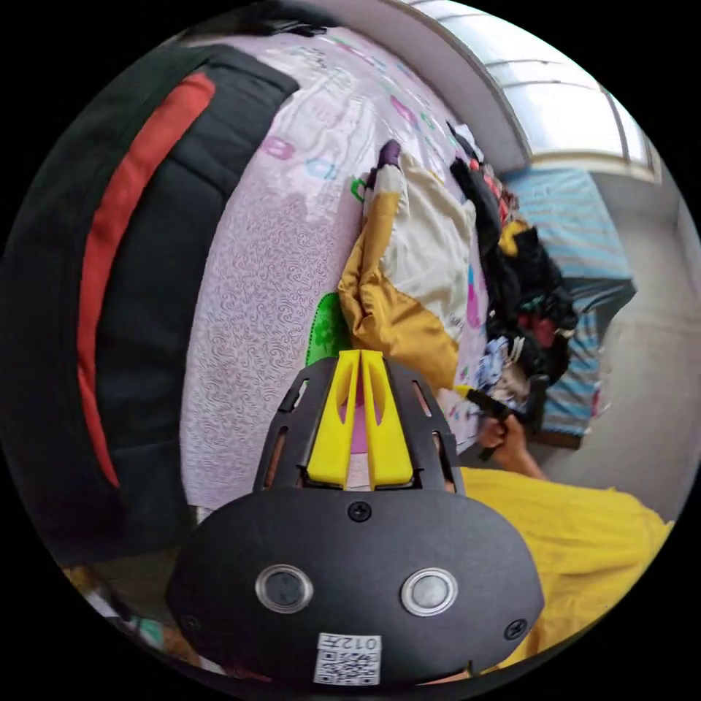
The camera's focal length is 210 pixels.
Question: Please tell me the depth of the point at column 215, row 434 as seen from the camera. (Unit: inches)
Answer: It's about 8.4 in away.

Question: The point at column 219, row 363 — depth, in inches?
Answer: 8.6 in from the camera.

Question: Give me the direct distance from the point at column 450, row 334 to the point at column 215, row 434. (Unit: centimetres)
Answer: Best guess: 51.8 cm.

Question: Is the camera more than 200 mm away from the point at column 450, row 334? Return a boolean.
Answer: true

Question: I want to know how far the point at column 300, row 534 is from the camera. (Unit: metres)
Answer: About 0.041 m.

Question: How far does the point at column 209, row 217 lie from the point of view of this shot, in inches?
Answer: It's about 6.6 in away.

